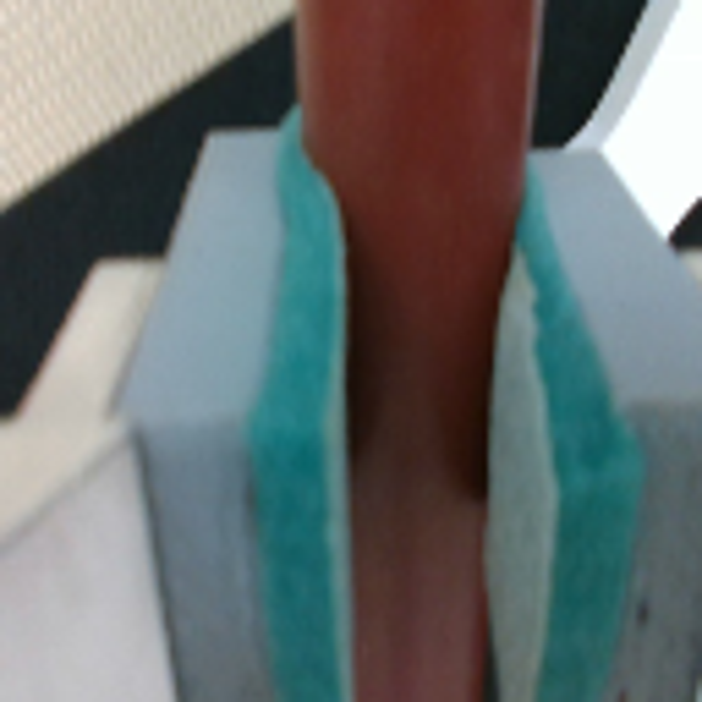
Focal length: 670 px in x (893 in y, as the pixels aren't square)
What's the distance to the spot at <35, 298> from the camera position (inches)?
5.6 in

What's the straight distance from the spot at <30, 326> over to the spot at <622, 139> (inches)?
4.9 in

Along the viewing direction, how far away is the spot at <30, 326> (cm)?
14.4 cm

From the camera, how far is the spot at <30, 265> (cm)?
14.1 cm

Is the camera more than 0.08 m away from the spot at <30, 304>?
Yes

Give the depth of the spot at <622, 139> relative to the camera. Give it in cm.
13.0 cm

